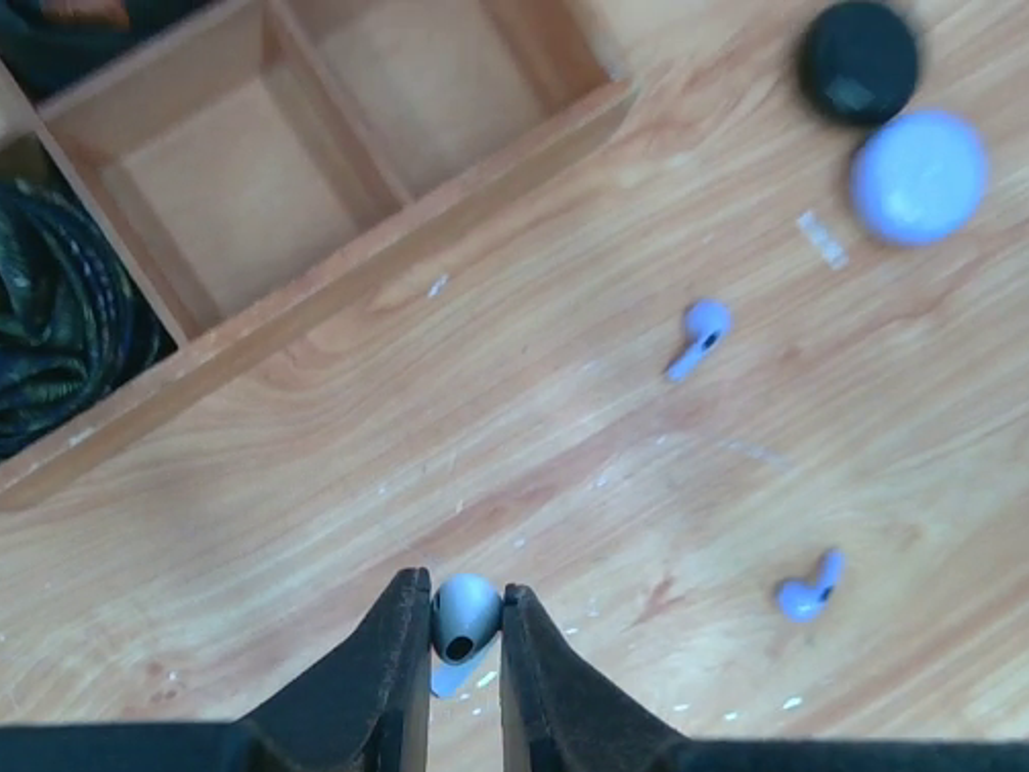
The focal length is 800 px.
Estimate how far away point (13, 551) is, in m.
0.292
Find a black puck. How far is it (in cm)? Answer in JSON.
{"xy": [858, 60], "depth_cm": 29.8}
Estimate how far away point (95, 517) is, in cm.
29.5
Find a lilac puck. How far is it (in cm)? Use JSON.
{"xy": [921, 168], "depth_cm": 30.1}
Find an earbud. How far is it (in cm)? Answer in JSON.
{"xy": [798, 598], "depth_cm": 31.1}
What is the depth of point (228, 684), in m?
0.301
